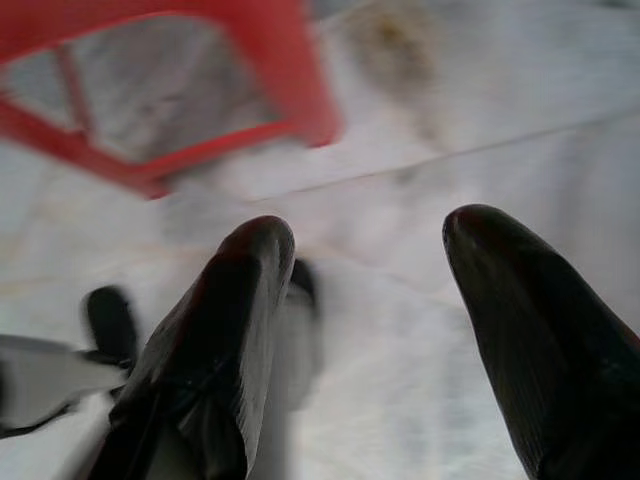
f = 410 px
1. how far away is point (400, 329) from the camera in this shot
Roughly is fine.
65 centimetres
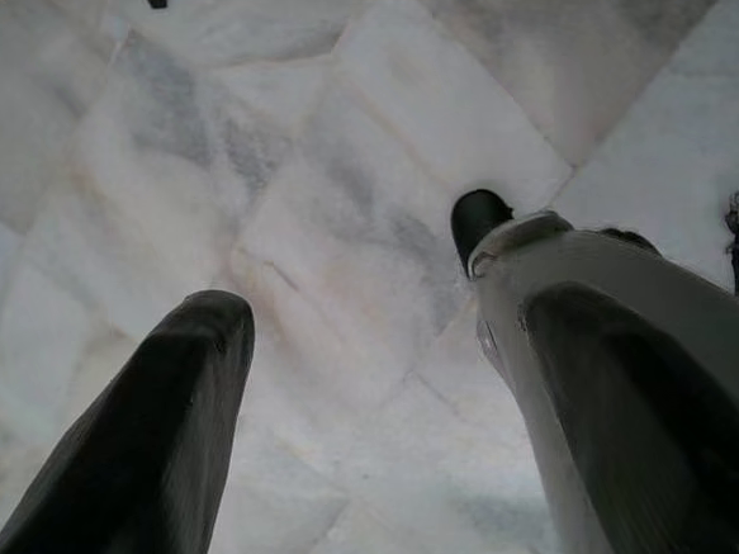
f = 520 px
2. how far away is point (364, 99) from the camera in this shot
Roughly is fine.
60 centimetres
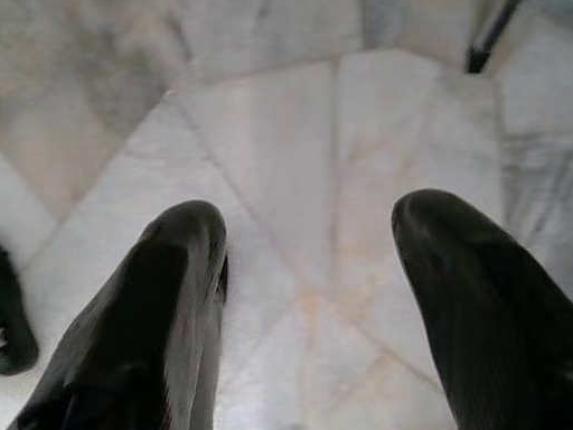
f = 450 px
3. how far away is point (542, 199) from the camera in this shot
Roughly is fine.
70 centimetres
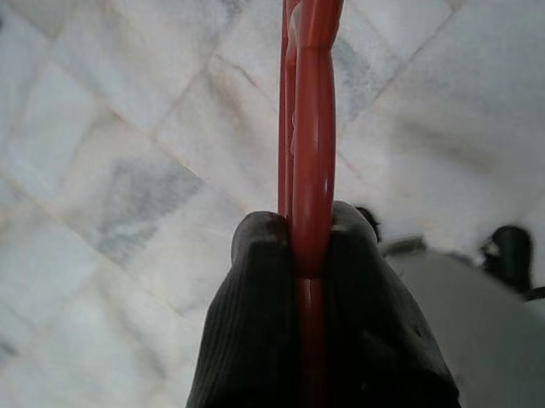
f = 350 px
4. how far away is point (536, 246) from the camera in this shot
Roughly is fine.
59 centimetres
